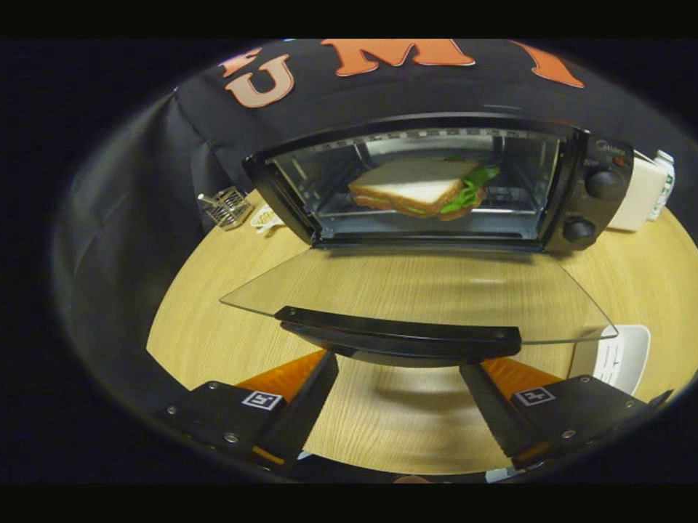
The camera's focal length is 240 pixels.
Does the black toaster oven @ (580, 181) appear closer to the camera than the point at (523, 286) in this picture? Return a boolean.
Answer:
true
What's the camera depth reading for the point at (355, 432)?
Answer:
0.205 metres
What is the distance between the camera and the point at (521, 261)?
Answer:
0.220 metres
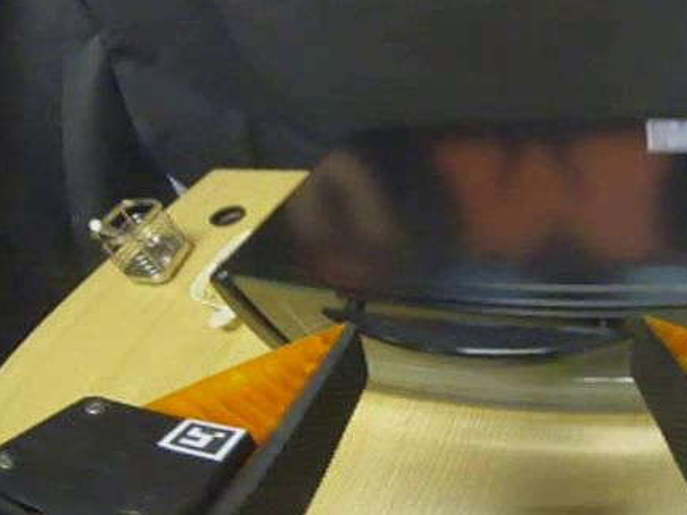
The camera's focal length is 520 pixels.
Does the point at (541, 423) appear closer to the camera than the point at (328, 310) in this picture? Return a boolean.
Answer:
false
What's the camera depth reading for the light wooden table @ (482, 503)?
Answer:
0.343 metres
What is the distance between the camera and the point at (86, 73)?
Answer:
0.989 metres
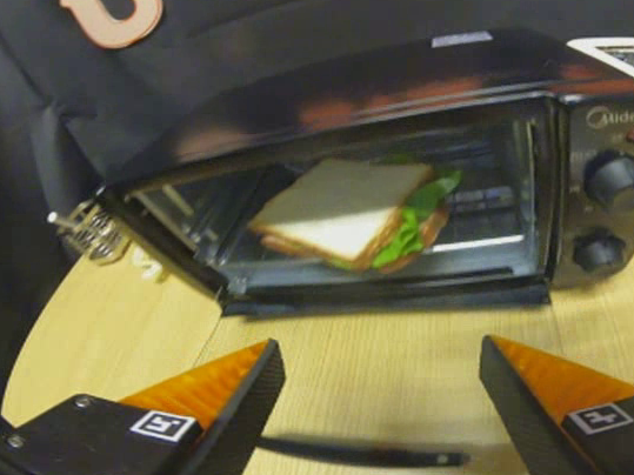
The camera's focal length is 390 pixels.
Does the point at (318, 352) appear closer to the camera than the point at (475, 473) in this picture? Return a boolean.
Answer:
false
What's the camera depth reading for the sandwich @ (352, 216)?
Answer:
0.263 metres
What is the distance between the camera and the point at (346, 335)?
Answer:
0.323 metres
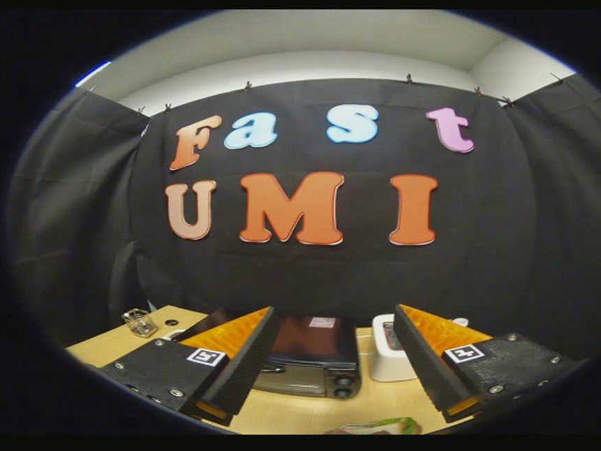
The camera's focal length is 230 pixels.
Does the toaster oven @ (312, 361) appear closer to the camera than the point at (470, 157) in this picture? Return a boolean.
Answer:
true
What's the camera depth reading for the white appliance @ (386, 351)?
Answer:
0.364 metres
What is the distance between the camera and the point at (187, 201)?
Answer:
0.913 metres
